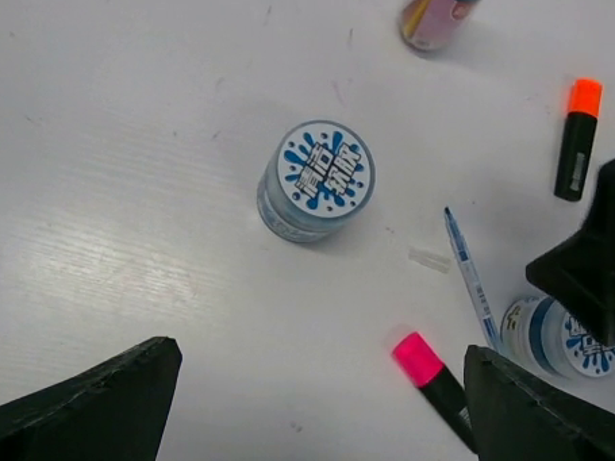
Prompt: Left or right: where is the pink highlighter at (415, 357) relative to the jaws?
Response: right

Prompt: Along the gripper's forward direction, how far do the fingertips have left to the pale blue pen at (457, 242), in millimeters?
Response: 216

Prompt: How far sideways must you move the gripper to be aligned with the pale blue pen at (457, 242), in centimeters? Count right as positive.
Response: 9.7

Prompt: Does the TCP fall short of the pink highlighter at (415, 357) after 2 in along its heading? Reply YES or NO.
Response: YES

